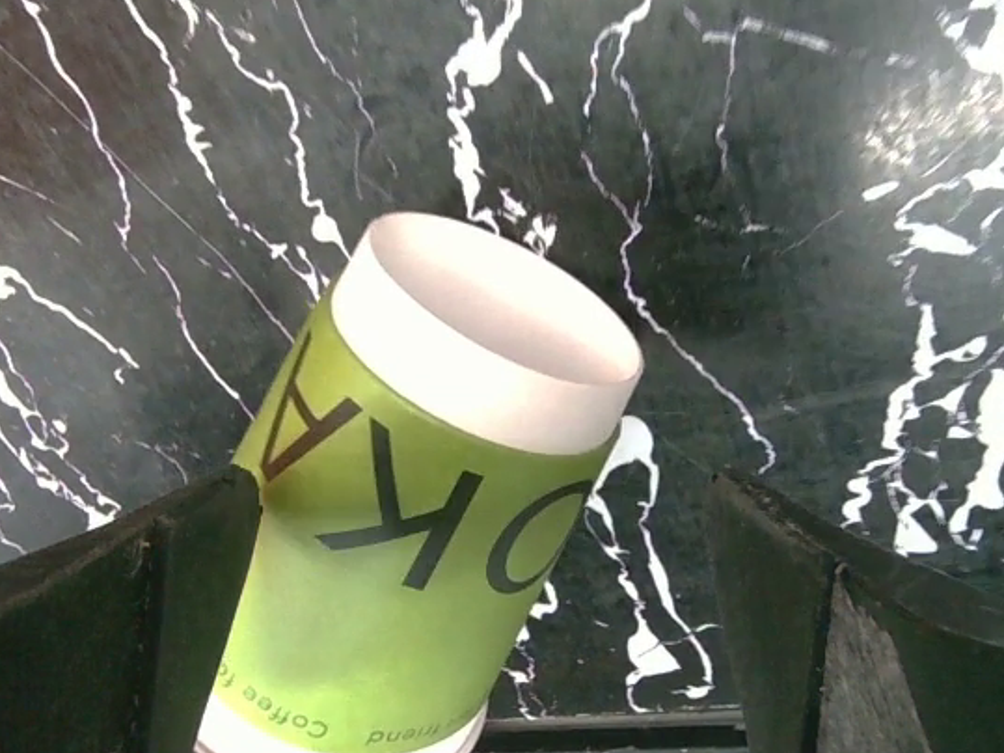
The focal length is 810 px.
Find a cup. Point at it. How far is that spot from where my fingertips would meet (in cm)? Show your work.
Where the fingertips would meet: at (474, 486), depth ≈ 14.9 cm
Cup: at (436, 427), depth ≈ 13.1 cm
Forward = object depth - fingertip depth = 13.1 - 14.9 = -1.8 cm
Right of the fingertips ≈ -0.5 cm
Down from the fingertips ≈ -1.2 cm
Distance = √(forward² + right² + down²) = √((-1.8)² + (-0.5)² + (-1.2)²) = 2.2 cm
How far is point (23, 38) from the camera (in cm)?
18.9
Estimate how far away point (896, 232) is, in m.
0.167
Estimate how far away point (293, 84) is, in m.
0.180
